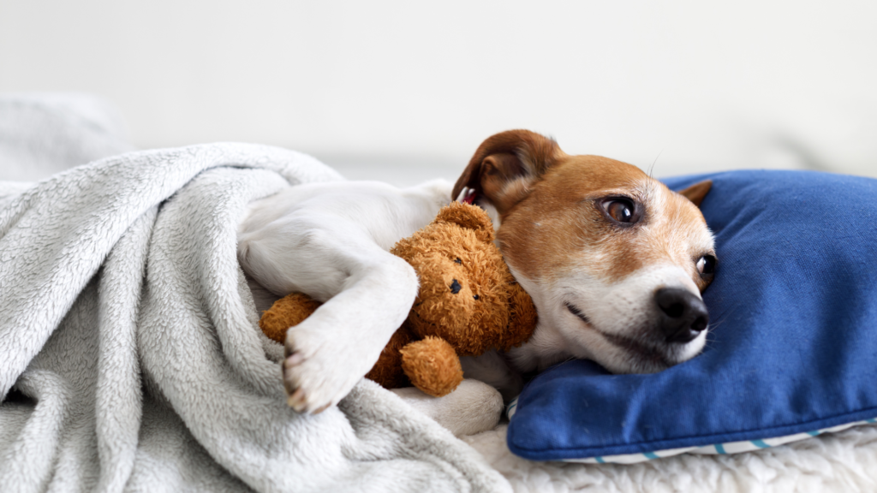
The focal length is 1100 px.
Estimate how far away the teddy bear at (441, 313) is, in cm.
57.5
